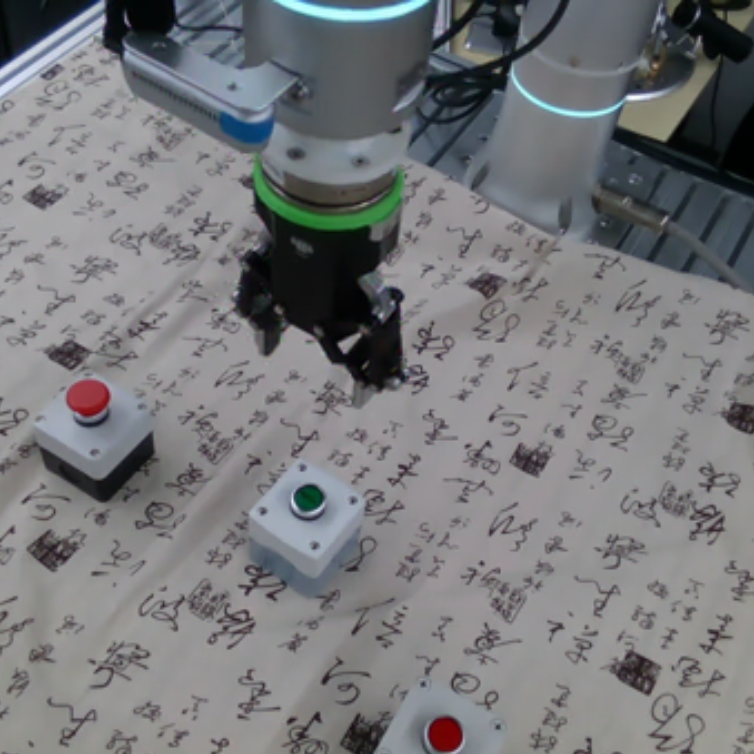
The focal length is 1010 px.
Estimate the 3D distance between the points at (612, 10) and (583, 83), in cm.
7.9
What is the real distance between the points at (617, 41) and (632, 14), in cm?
2.8
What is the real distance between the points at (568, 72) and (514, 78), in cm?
7.4
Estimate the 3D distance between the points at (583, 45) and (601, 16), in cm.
3.2
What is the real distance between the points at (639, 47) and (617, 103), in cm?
6.3
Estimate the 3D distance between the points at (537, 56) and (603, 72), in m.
0.067
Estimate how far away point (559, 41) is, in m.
0.965
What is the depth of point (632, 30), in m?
0.951
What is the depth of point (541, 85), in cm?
100.8
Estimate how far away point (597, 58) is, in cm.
96.8
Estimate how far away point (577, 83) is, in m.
0.990
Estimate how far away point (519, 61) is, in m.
1.029
